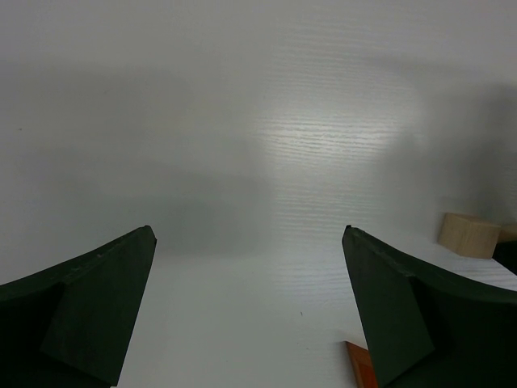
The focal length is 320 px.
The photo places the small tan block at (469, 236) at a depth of 10 inches.
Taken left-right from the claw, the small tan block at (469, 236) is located 7 inches right.
